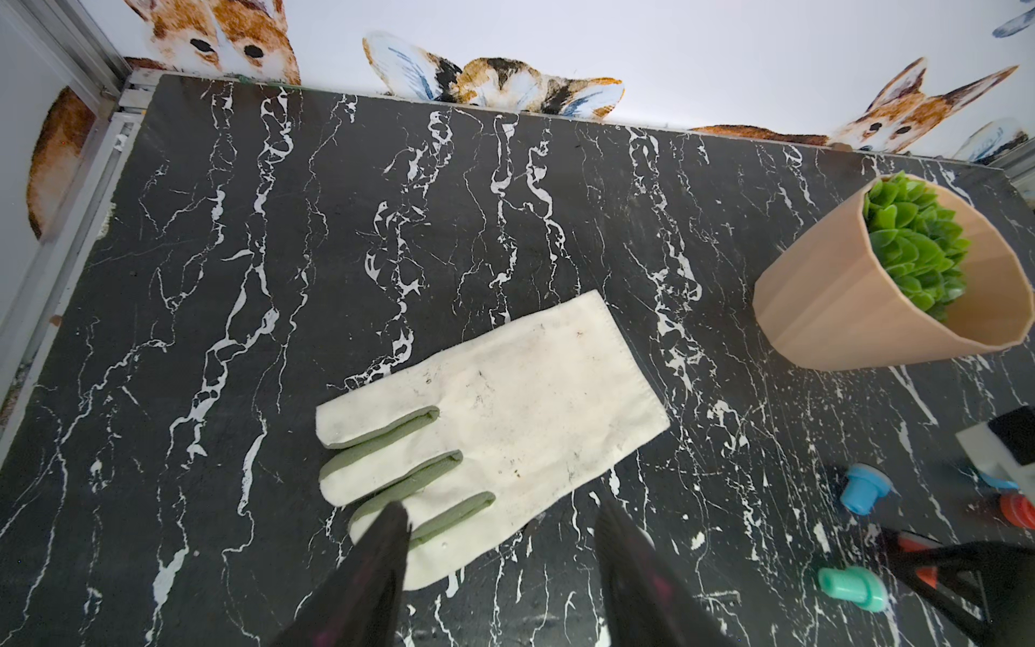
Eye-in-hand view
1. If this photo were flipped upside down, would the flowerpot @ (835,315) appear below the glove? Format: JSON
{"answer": "yes"}
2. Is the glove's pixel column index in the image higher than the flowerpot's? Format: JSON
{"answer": "no"}
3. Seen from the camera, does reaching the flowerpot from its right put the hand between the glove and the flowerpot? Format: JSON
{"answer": "no"}
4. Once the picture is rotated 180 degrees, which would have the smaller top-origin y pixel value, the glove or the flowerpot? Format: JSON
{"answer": "the glove"}
